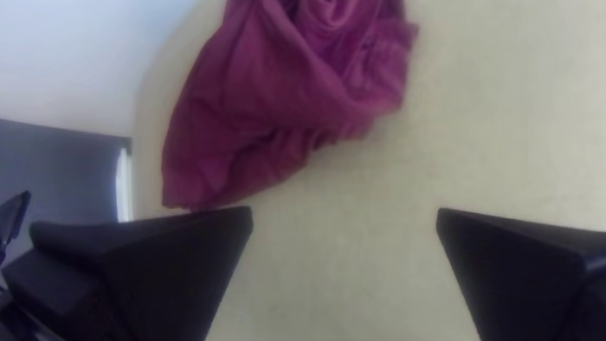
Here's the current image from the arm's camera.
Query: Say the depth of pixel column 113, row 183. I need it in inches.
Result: 48.4
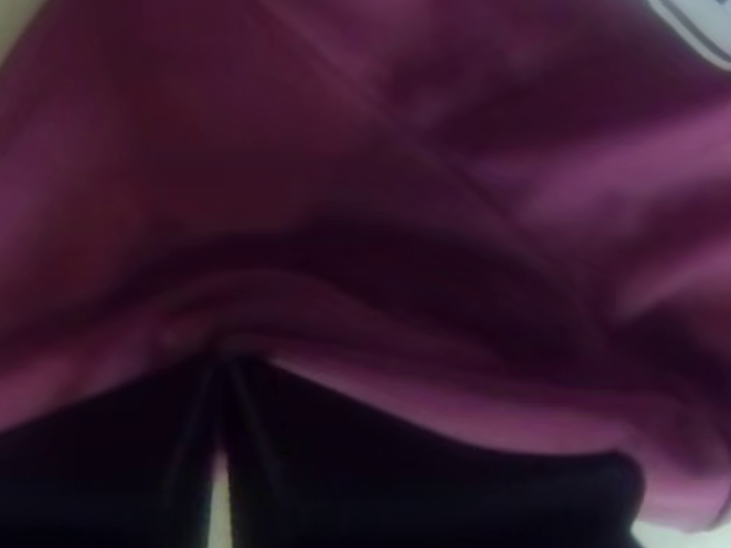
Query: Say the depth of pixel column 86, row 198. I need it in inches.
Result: 4.6
